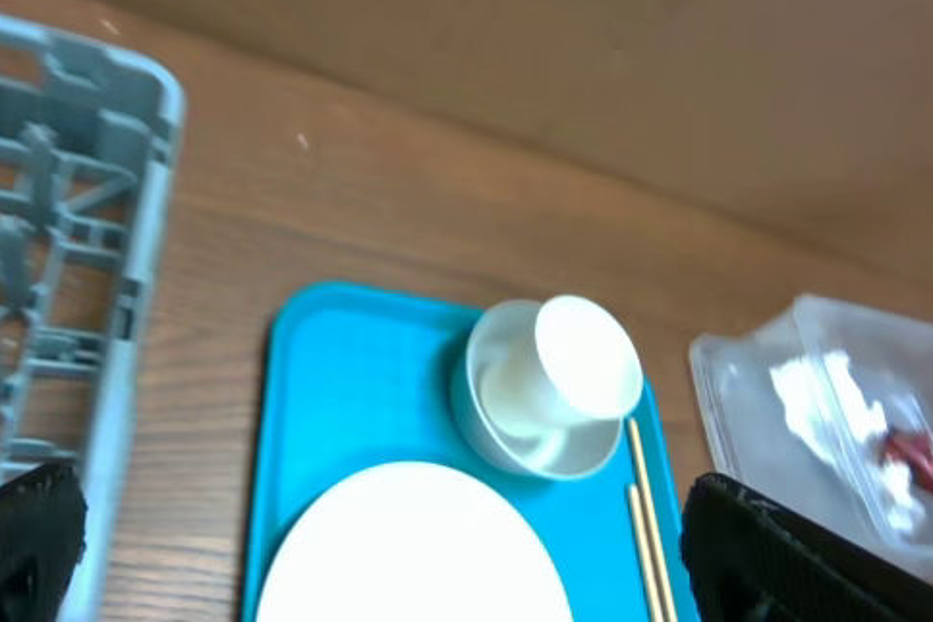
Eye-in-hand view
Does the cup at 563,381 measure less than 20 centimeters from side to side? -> yes
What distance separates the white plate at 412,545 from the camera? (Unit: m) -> 0.363 meters
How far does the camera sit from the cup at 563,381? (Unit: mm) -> 360 millimeters
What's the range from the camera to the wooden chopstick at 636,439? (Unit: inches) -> 18.6 inches
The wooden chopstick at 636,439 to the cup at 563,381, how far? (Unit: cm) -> 15.6 centimeters
